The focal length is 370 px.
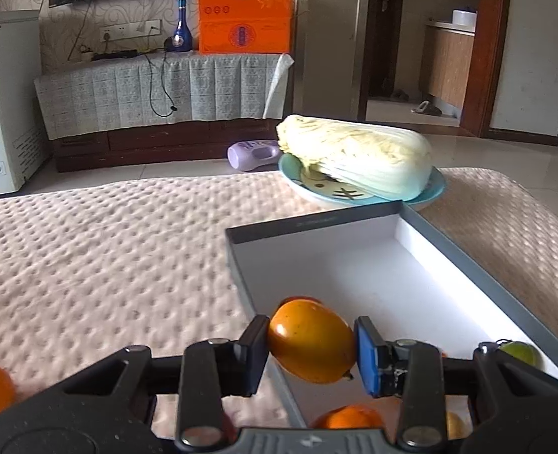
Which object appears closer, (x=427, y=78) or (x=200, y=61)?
(x=200, y=61)

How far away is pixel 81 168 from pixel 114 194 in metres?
1.498

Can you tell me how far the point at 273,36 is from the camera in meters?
1.512

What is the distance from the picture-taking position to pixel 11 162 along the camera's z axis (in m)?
1.414

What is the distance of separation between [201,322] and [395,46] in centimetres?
352.7

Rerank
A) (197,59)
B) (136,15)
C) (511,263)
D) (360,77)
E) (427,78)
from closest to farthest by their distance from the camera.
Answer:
1. (511,263)
2. (197,59)
3. (136,15)
4. (360,77)
5. (427,78)

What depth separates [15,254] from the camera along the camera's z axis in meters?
0.338

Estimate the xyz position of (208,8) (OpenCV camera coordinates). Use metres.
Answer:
(-0.326, -0.946, 1.414)

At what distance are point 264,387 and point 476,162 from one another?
7.229ft

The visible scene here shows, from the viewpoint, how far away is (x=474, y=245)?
36.3 centimetres

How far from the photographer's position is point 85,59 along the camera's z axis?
68.88 inches

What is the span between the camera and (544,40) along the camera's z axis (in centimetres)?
199.8

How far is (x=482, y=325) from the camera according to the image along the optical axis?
255mm

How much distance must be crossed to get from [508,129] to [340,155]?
264.6 cm

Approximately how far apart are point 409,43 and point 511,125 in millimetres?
1327

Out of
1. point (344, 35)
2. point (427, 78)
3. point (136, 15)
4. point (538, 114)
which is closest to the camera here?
point (136, 15)

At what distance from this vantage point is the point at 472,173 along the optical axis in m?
0.537

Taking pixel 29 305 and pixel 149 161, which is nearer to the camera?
pixel 29 305

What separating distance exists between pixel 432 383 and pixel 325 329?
58 mm

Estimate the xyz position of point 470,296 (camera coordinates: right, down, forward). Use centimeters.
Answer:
(15.3, 5.6, 26.9)

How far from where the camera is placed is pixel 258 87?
162.5 centimetres

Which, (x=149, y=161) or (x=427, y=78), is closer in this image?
(x=149, y=161)

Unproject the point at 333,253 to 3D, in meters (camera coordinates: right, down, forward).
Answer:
(0.050, 0.024, 0.343)
